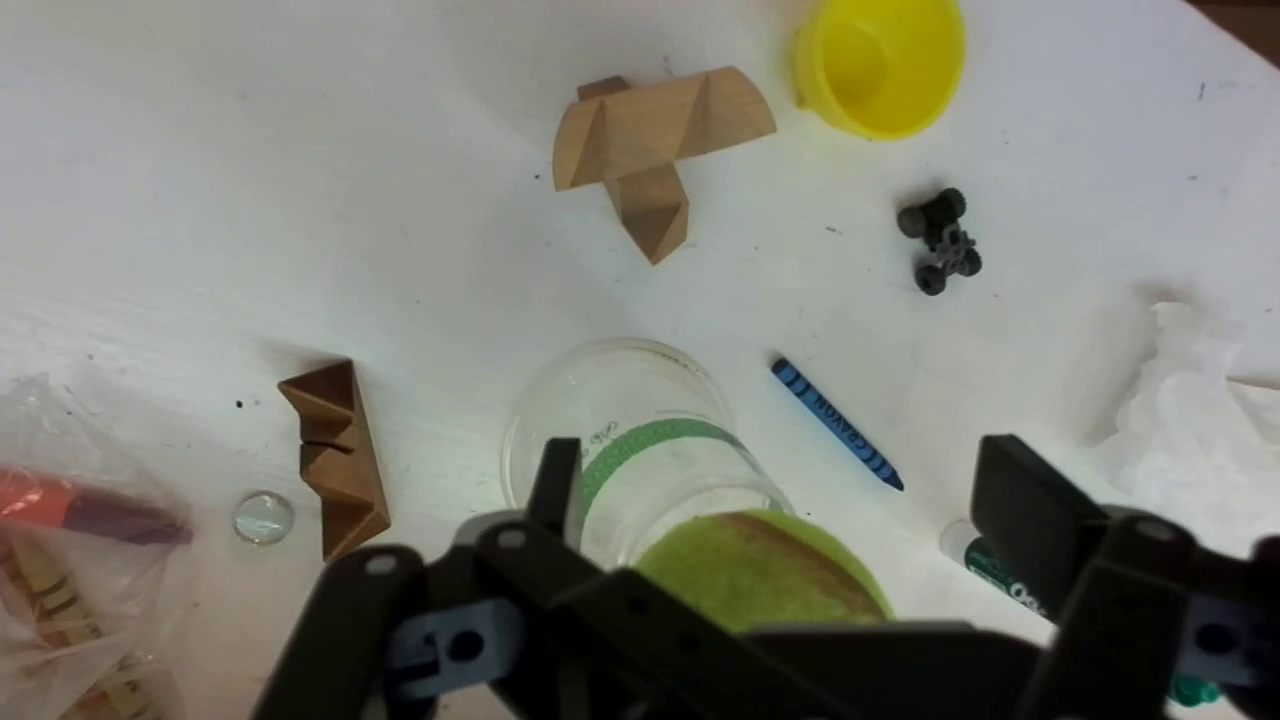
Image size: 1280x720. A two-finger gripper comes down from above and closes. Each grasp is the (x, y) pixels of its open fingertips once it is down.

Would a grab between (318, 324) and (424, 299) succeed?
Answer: No

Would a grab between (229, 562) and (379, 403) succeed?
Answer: No

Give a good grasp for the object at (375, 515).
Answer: [[273, 465], [405, 437]]

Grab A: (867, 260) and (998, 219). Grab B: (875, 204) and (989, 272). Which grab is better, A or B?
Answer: A

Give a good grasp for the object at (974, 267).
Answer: [[887, 264], [981, 220]]

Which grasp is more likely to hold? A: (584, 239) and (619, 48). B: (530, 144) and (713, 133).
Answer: A

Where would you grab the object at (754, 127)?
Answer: [[582, 223], [667, 52]]

